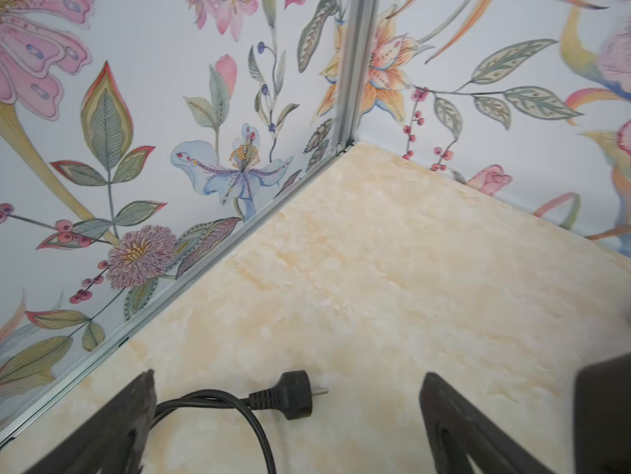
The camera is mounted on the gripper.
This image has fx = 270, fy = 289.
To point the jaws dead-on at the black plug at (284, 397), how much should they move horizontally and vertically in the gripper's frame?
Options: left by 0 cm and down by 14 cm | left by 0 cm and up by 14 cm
left by 0 cm and down by 14 cm

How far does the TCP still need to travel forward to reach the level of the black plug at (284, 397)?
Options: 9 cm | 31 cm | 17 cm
9 cm

